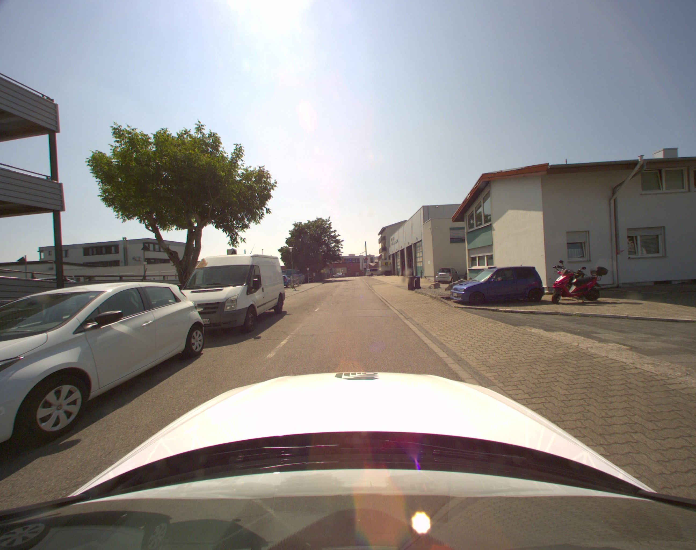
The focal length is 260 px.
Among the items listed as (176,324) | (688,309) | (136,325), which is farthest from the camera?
(688,309)

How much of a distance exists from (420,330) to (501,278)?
5.42 meters

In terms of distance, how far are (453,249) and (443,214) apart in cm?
529

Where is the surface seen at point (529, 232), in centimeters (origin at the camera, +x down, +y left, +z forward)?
(-200, -861, 1273)

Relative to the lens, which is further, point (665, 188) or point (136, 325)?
point (665, 188)

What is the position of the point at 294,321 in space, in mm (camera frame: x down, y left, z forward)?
(1552, 1886, 8483)

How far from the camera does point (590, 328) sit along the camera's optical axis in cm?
541

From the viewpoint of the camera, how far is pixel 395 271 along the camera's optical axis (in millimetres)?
59819

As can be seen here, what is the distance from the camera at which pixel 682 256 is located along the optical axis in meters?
11.7

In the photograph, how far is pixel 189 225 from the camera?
15371 millimetres

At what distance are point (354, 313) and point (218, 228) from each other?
35.5 feet

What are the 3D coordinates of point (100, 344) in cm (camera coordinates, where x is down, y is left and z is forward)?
(85, 306, 315)

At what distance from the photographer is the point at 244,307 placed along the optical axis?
691cm

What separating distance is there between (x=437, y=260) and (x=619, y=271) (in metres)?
16.7

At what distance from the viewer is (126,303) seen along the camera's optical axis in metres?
4.02

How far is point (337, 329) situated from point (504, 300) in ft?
23.4

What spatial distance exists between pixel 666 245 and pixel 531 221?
5.71 meters

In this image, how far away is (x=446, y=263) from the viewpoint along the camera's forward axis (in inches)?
1101

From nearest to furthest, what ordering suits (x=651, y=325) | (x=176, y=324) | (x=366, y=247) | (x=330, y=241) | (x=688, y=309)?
(x=176, y=324) → (x=651, y=325) → (x=688, y=309) → (x=330, y=241) → (x=366, y=247)

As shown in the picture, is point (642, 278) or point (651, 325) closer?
point (651, 325)

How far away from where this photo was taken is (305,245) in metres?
48.6

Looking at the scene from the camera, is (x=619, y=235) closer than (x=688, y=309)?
No

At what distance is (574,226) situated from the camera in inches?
460
